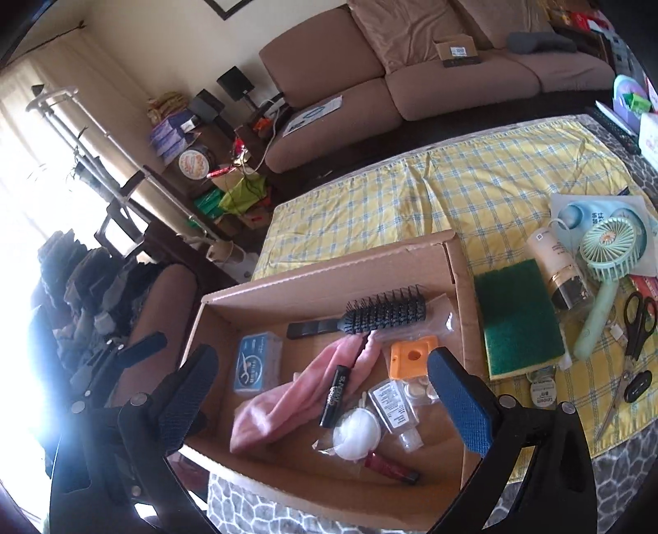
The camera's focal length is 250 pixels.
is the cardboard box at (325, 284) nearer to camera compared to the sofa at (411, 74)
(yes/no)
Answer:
Yes.
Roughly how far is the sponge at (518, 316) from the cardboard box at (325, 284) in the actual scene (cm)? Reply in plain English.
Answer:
About 20.2 cm apart.
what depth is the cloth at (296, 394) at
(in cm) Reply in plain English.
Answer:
About 25.4 cm from the camera.
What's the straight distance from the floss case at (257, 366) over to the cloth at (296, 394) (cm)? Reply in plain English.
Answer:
Approximately 8.2 cm.
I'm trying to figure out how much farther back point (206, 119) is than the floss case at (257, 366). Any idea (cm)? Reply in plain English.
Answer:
Just about 104.2 cm.
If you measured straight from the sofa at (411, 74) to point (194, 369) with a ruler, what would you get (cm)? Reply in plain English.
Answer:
~121.2 cm
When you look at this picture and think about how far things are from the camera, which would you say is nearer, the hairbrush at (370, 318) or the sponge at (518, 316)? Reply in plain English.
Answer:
That's the sponge.
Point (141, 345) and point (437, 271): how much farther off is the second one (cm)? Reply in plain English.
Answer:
It's 4.9 cm deeper.
